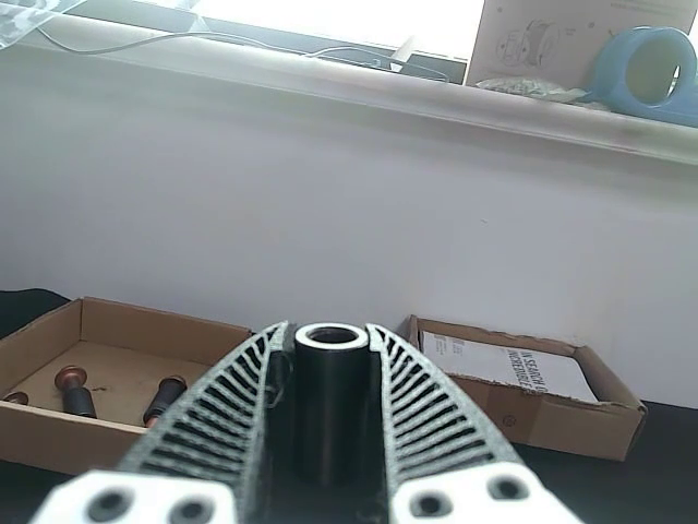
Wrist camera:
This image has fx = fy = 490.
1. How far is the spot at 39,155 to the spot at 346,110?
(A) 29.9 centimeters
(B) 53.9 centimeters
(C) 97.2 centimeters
(A) 29.9 centimeters
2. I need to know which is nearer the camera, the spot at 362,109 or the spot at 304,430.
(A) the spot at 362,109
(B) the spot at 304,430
(B) the spot at 304,430
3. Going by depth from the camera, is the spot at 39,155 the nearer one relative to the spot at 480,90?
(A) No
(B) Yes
(A) No
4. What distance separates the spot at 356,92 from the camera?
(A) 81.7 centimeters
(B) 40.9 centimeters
(B) 40.9 centimeters
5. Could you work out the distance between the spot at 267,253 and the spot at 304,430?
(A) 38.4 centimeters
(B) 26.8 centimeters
(A) 38.4 centimeters
